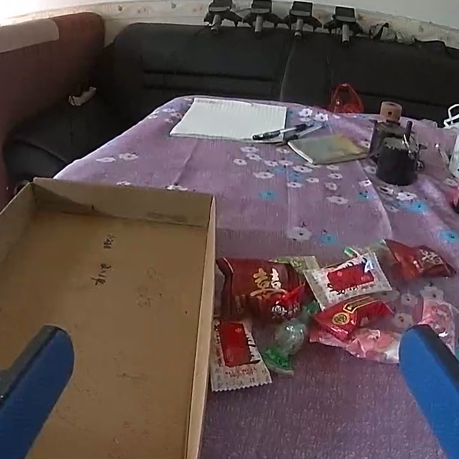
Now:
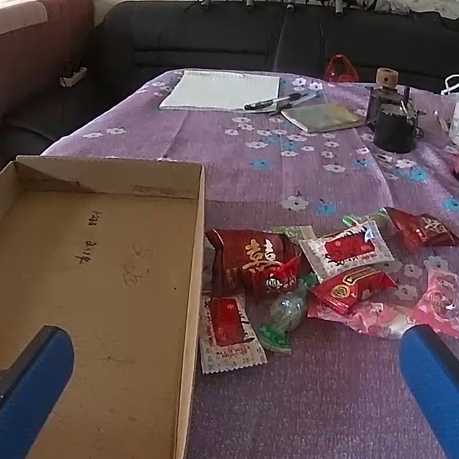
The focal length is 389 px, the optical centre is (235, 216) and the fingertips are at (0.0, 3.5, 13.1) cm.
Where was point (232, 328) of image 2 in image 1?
[240, 350]
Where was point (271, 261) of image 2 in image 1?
[277, 289]
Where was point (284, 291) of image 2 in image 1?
[288, 317]
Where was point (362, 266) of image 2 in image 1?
[362, 295]
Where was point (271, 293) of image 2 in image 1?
[276, 319]
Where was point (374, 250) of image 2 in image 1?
[373, 280]
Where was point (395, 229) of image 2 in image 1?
[394, 260]
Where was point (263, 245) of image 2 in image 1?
[270, 274]
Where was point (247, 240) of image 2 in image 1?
[255, 268]
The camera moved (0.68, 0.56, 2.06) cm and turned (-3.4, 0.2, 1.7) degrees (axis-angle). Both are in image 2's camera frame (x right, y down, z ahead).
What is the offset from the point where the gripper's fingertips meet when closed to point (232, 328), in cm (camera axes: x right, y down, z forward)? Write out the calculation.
Same point in image 1: (240, 350)
Lens distortion: small
Without the rotation = (240, 350) rotated by (3.4, -0.2, -1.7) degrees = (242, 324)
Parallax in x = 242 - 232 = 10 px
Pixels from centre = 242 - 235 = 7 px
Depth = (focal length * move right - pixels from centre * move ahead) / parallax = (389 * 0.68 - 7 * 2.06) / 10 = (264.52 - 14.42) / 10 = 250.1 / 10 = 25.0 cm
Right of the camera ≈ -0.2 cm
Down from the camera ≈ 7.5 cm
Offset = (right, down, depth) - fingertips = (-0.2, 7.5, 25.0) - (0.0, 3.5, 13.1) = (-0.2, 4.0, 11.9) cm
Between the fingers? no
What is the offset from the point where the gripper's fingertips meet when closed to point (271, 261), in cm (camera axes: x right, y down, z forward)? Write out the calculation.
Same point in image 1: (277, 289)
Lens distortion: small
Without the rotation = (277, 289) rotated by (3.4, -0.2, -1.7) degrees = (277, 264)
Parallax in x = 277 - 271 = 6 px, too small to triangulate
Depth by eye ≈ 28.4 cm
Right of the camera = (x - centre x) * depth / focal length = (271 - 235) * 28.4 / 389 = 2.6 cm
Down from the camera = (y - centre y) * depth / focal length = (261 - 216) * 28.4 / 389 = 3.3 cm
Offset = (right, down, depth) - fingertips = (2.6, 3.3, 28.4) - (0.0, 3.5, 13.1) = (2.6, -0.2, 15.3) cm
Between the fingers? no
